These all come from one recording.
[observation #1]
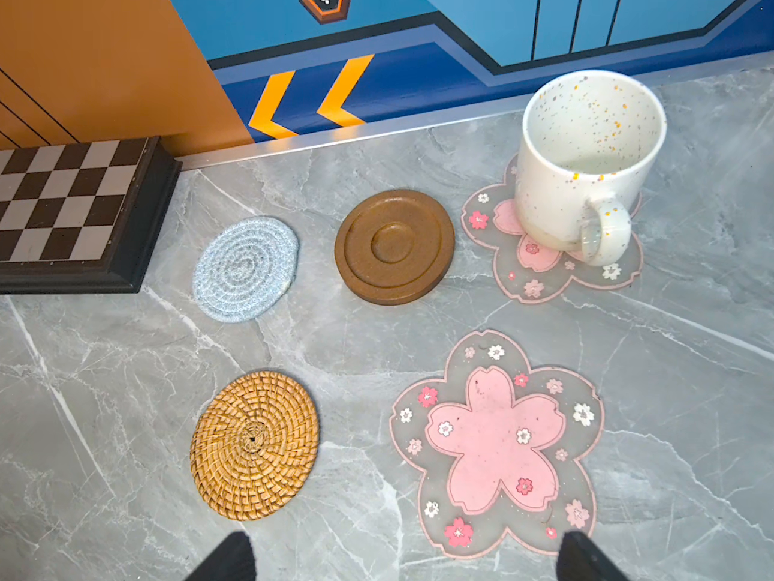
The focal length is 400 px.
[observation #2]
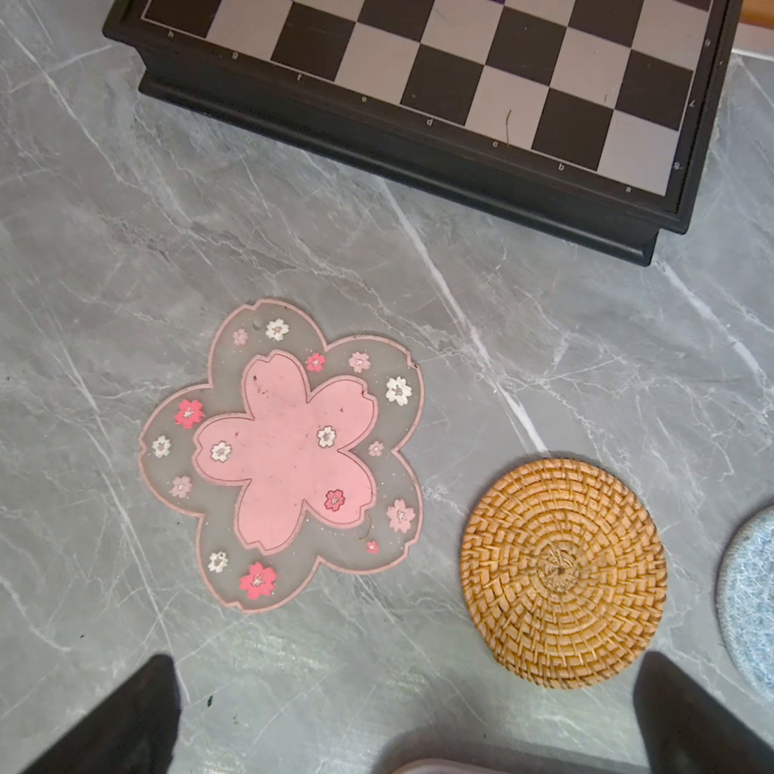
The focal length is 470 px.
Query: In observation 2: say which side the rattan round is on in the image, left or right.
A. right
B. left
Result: A
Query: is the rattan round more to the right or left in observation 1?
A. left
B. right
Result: A
